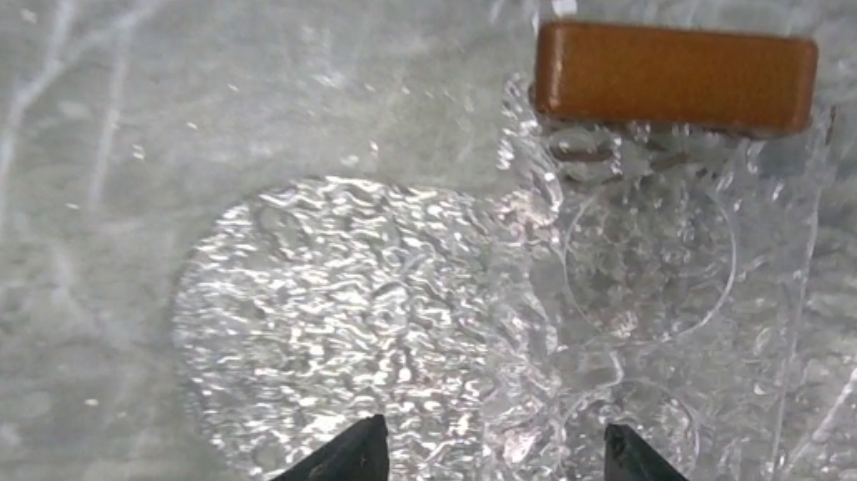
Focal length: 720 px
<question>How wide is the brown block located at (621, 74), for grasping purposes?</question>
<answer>18 millimetres</answer>
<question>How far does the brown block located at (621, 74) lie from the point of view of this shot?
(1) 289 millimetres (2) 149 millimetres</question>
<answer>2</answer>
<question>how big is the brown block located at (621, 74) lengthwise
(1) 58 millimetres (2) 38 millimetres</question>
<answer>1</answer>
